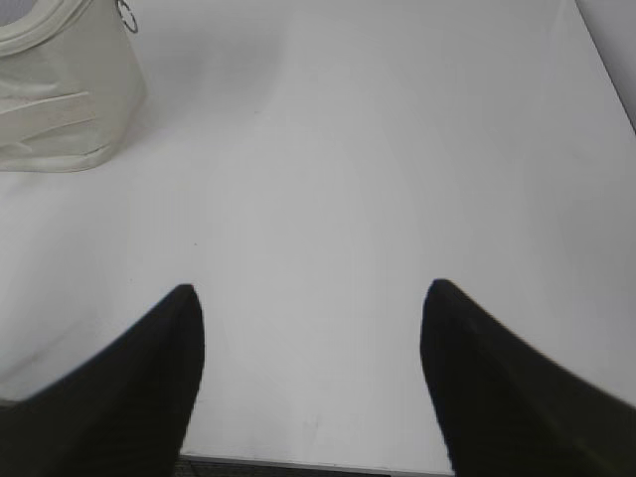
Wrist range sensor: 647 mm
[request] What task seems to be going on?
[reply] Possibly reaching for an item on a table.
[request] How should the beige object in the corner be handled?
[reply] Grip it gently, since its sides look soft and could crumple.
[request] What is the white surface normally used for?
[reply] It looks like a tabletop, normally used for putting things on.
[request] What depth does the camera see the spot at pixel (339, 297) at?
[reply] 34.6 centimeters
[request] Range to the bag at (60, 89)?
[reply] 35.4 centimeters
[request] Estimate how far from the lens the spot at pixel (148, 354) is.
[reply] 8.6 centimeters
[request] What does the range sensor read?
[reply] The wrist range sensor reads 647 mm.
